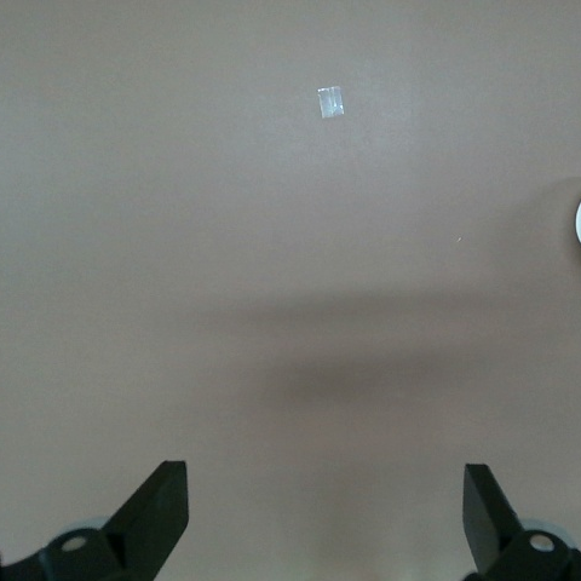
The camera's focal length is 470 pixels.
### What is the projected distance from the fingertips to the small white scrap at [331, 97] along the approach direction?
Close to 0.367 meters.

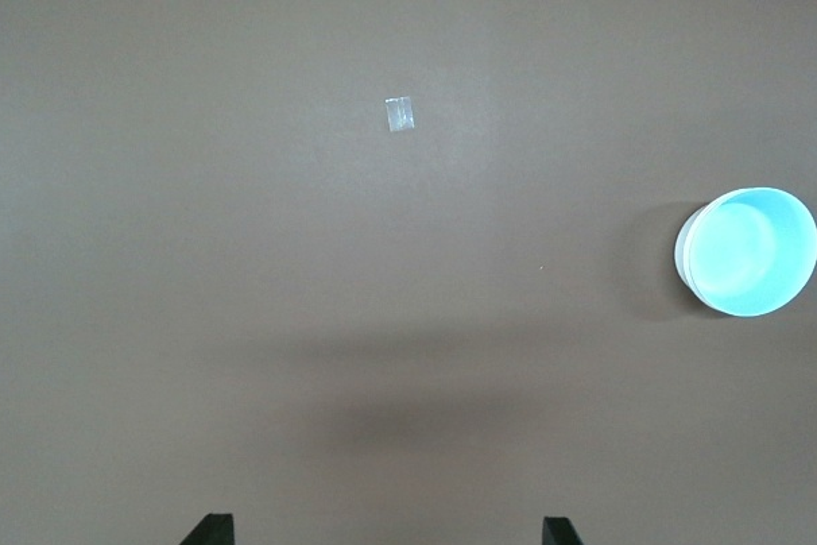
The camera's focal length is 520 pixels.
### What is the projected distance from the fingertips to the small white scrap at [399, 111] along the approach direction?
Close to 0.368 meters.

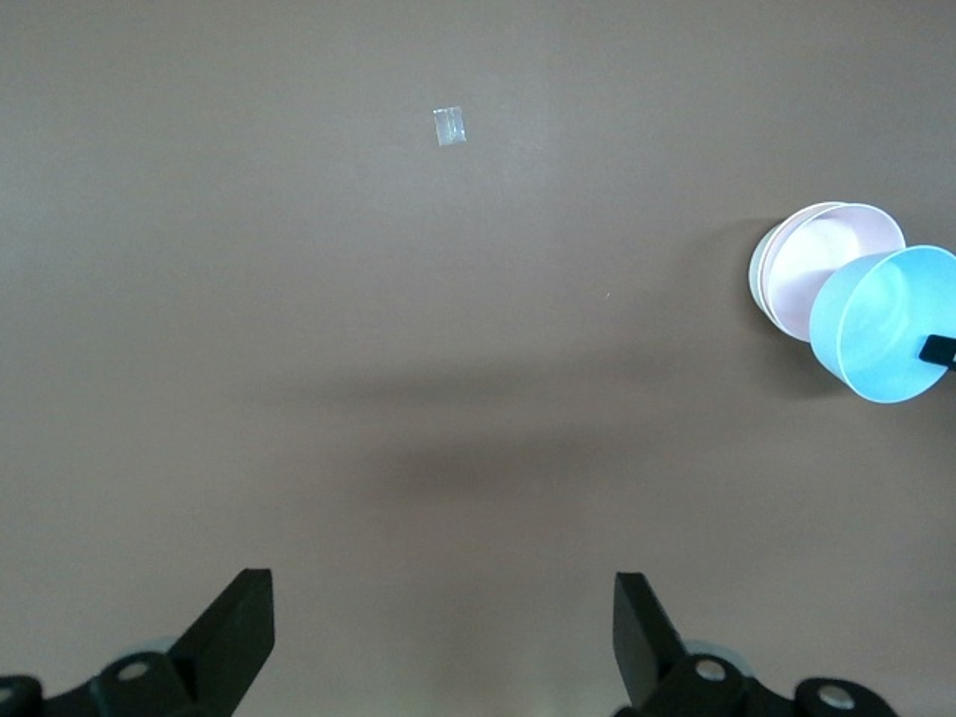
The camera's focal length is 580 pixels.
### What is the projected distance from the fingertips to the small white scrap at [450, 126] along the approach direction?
Close to 0.369 meters.

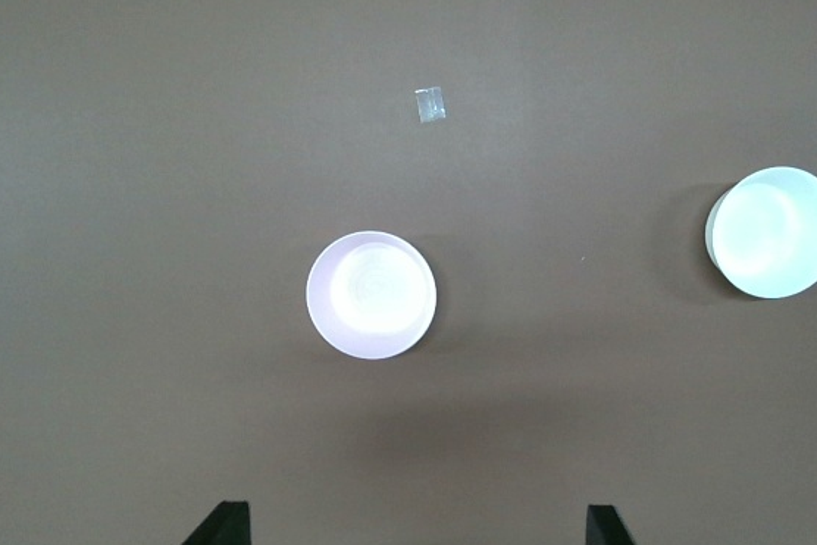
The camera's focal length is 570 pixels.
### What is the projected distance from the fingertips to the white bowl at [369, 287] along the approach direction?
Close to 0.407 meters.

